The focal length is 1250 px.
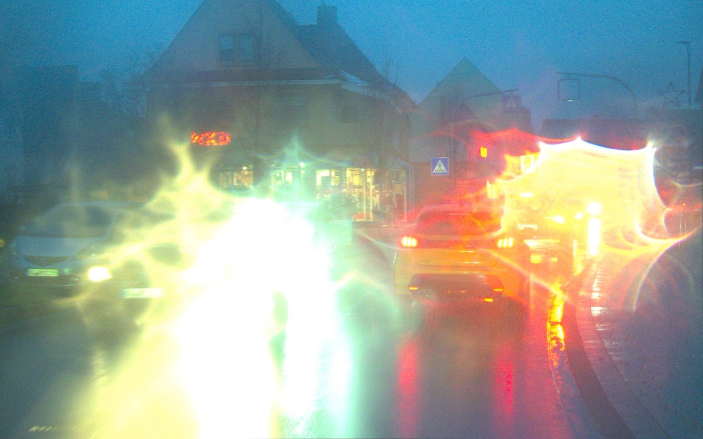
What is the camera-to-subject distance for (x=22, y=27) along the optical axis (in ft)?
57.4

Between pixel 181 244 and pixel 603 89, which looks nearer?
pixel 181 244

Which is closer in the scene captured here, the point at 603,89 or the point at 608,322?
the point at 608,322

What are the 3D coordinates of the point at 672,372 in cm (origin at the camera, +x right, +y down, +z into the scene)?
(273, 132, 1060)

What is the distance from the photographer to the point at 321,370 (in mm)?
11225

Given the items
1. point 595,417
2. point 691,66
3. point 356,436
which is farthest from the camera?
point 691,66

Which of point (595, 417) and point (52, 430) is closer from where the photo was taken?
point (52, 430)

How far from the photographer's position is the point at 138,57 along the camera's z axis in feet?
133

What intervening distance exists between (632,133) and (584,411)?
37.4m

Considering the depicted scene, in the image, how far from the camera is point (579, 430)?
847 cm

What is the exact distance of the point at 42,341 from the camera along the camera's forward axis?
1903 centimetres

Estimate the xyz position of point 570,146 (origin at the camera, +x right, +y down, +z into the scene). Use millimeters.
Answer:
(8078, -2481, 45775)

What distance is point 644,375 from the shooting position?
10657 millimetres

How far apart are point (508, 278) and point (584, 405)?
20.8ft

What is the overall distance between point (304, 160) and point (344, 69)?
15.5 feet

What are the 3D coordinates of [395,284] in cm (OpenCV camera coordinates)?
(59, 88, 1593)

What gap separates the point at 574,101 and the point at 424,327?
102ft

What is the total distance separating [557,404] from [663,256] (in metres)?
37.2

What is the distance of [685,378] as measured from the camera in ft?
34.0

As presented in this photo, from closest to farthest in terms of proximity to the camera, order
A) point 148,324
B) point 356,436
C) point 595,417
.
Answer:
point 356,436, point 595,417, point 148,324

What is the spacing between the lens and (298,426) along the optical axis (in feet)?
27.7

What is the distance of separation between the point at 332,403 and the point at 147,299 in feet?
20.6

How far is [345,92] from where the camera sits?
60.2 metres
